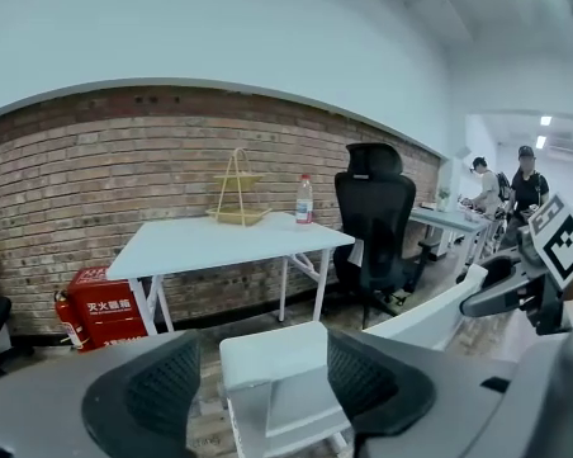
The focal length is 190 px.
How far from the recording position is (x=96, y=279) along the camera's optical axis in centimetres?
63.4

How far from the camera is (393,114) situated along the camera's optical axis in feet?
4.418

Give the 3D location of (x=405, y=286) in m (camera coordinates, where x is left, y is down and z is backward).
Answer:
(-0.729, 0.340, -1.069)

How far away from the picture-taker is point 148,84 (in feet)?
2.082

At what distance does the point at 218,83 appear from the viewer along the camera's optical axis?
75.4 centimetres

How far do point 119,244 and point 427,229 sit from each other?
3184 millimetres

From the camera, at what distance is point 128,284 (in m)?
0.685

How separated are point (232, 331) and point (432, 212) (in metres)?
2.080

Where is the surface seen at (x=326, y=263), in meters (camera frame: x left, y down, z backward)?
(-0.176, 0.149, -0.834)

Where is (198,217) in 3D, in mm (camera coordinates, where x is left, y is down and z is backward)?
(464, -63, -950)

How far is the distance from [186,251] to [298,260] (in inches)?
25.06

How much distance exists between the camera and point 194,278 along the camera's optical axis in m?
1.032

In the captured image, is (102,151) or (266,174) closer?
(102,151)

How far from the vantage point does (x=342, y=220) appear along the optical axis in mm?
1226

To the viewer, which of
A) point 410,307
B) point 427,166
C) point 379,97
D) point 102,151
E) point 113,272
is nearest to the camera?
point 113,272

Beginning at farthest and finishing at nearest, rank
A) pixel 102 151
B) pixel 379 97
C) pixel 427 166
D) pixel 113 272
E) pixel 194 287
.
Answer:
pixel 427 166 → pixel 379 97 → pixel 194 287 → pixel 102 151 → pixel 113 272

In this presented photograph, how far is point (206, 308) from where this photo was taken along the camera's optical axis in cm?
110.9

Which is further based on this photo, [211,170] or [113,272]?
[211,170]

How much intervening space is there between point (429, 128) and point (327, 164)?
139.3cm

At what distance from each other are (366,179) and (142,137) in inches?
44.44

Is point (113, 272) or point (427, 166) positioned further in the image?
point (427, 166)

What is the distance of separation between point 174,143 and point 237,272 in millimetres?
819

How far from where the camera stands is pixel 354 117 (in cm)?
122.3
